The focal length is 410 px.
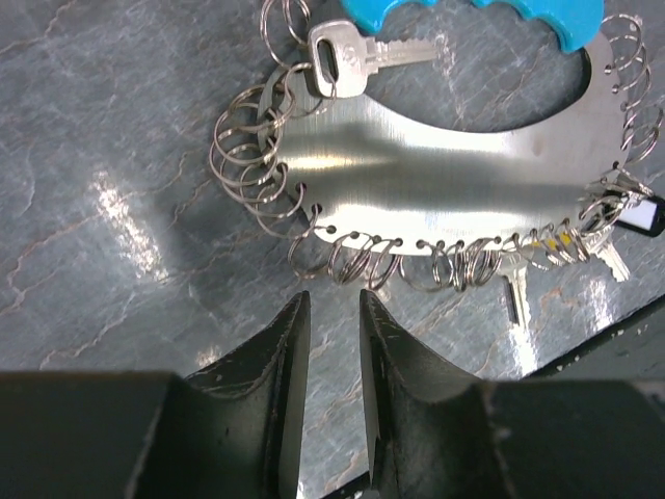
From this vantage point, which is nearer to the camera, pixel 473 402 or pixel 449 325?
pixel 473 402

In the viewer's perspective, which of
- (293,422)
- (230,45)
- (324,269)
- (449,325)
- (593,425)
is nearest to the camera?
(593,425)

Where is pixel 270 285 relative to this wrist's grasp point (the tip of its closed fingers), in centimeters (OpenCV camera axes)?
(-2.5, -0.5, 0.9)

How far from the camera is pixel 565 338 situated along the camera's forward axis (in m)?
0.218

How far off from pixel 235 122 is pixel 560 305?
18.2 centimetres

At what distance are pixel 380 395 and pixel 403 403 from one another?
0.032 meters

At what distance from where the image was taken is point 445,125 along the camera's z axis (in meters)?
0.165

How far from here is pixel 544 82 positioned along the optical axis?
175mm

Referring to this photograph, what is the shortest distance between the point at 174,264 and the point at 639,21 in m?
0.226

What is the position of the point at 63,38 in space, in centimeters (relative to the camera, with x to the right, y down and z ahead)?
(-8.1, -6.3, 11.9)

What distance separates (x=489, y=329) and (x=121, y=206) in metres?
0.169

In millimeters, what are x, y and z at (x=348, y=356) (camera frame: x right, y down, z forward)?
(4, 46, 177)

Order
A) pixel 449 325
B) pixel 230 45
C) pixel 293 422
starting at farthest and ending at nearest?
1. pixel 449 325
2. pixel 230 45
3. pixel 293 422

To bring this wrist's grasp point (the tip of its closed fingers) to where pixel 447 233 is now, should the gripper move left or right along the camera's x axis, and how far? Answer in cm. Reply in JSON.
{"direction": "right", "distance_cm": 4.8}

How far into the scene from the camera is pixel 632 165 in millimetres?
203

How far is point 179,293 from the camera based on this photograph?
148 millimetres

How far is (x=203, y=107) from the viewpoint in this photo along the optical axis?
0.135m

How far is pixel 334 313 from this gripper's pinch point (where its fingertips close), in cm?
2.2

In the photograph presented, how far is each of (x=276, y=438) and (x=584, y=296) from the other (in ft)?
0.643

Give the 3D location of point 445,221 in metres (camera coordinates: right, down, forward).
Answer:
(0.045, -0.012, 0.173)

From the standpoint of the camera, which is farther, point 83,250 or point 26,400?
point 83,250

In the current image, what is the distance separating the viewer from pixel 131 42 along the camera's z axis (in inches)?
4.90

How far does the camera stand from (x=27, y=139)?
122mm

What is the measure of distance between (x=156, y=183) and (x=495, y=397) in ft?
0.431

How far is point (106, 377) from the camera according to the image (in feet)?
0.110

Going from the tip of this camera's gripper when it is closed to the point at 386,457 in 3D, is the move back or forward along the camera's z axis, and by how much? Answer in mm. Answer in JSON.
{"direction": "back", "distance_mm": 68}

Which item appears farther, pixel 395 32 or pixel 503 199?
pixel 503 199
